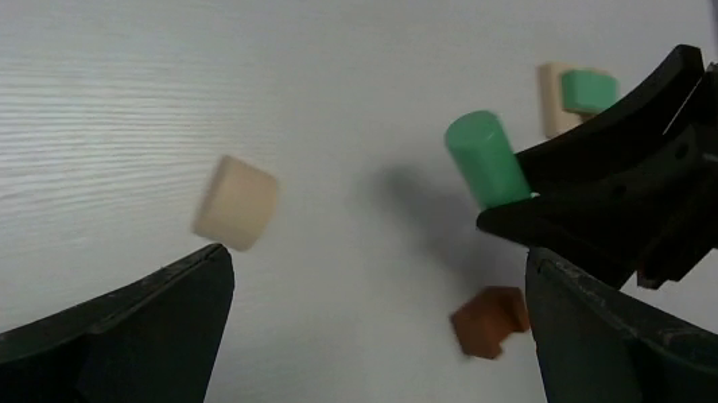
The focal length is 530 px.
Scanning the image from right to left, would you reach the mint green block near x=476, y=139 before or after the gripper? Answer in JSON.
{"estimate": "before"}
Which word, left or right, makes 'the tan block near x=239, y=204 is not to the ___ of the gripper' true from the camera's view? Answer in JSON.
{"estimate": "right"}
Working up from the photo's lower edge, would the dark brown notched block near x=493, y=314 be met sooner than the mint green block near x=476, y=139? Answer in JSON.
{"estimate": "yes"}
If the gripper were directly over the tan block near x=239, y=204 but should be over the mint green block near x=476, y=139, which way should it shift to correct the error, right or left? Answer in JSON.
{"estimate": "right"}
